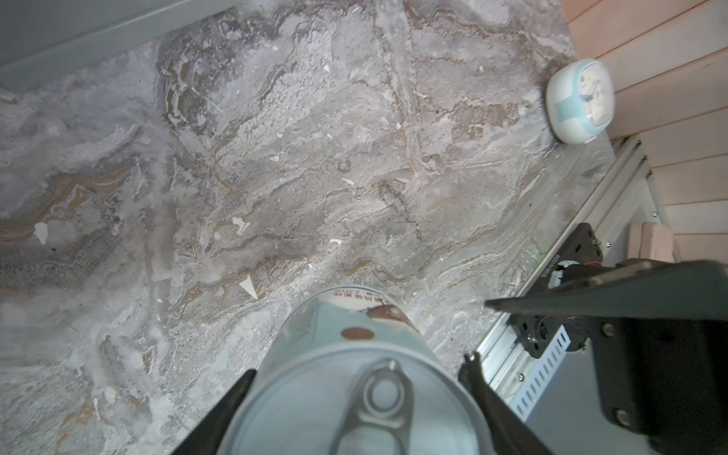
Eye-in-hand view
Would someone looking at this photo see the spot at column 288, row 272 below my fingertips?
no

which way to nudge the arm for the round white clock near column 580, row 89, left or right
right

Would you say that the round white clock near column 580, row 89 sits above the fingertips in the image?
yes

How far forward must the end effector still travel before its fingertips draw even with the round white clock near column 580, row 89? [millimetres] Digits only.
300

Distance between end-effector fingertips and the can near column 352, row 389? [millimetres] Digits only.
31

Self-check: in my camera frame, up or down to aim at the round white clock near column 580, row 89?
up

